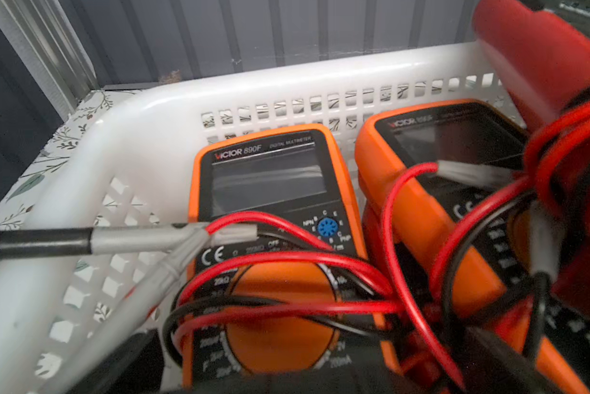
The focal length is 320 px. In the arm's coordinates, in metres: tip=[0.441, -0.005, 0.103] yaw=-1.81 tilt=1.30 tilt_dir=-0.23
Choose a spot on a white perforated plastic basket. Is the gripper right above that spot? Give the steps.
White perforated plastic basket: pixel (36, 315)
Where the gripper would land: (309, 362)
Gap right in the image ≈ -0.089 m
Gap up in the image ≈ 0.010 m
Image right, in the arm's axes = (cos(yaw), sin(yaw)) = (cos(-1.81), sin(-1.81)) = (-0.237, -0.972)
Image up, in the arm's axes = (-sin(yaw), cos(yaw)) = (0.972, -0.237)
Move = gap right × image right + gap up × image up = -0.089 × (-0.237, -0.972) + 0.010 × (0.972, -0.237) = (0.031, 0.084) m
Goal = tip + move = (0.441, -0.005) + (0.031, 0.084) = (0.472, 0.079) m
Distance to move = √(0.031² + 0.084²) = 0.090 m
Lined up (within 0.02 m)? 0.090 ≥ 0.02, so no
